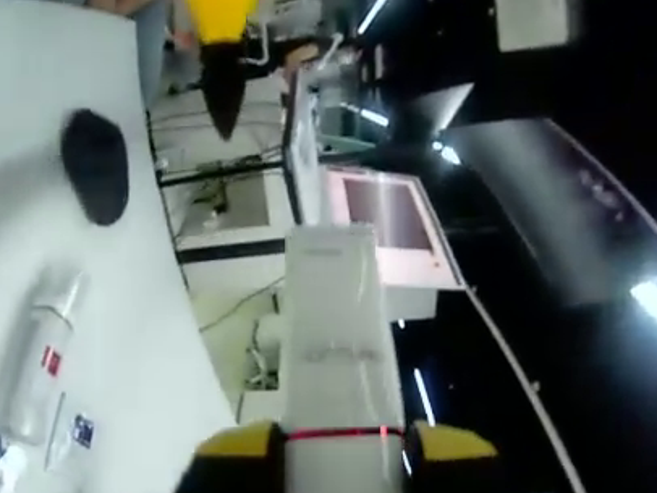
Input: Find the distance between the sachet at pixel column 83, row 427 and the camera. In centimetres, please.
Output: Roughly 18 centimetres.
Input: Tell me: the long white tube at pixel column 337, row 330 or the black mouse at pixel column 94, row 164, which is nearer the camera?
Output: The long white tube.
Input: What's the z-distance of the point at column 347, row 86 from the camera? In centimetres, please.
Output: Roughly 493 centimetres.
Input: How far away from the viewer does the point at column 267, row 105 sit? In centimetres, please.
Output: Roughly 157 centimetres.
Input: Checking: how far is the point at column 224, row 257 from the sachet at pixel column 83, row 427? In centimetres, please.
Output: Roughly 57 centimetres.
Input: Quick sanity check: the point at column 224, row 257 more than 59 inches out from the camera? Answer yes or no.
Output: No.
